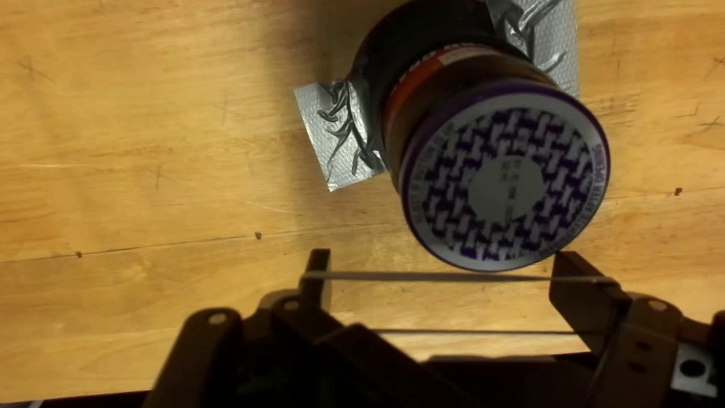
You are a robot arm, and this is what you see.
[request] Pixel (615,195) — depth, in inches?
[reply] About 11.1 in.
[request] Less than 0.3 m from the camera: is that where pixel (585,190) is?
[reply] Yep.
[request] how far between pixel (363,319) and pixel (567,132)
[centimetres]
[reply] About 24.2 cm.
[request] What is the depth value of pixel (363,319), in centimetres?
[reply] About 33.2 cm.
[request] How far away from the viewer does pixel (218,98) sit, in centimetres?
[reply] About 24.9 cm.
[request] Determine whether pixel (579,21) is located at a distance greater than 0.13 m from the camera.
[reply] Yep.
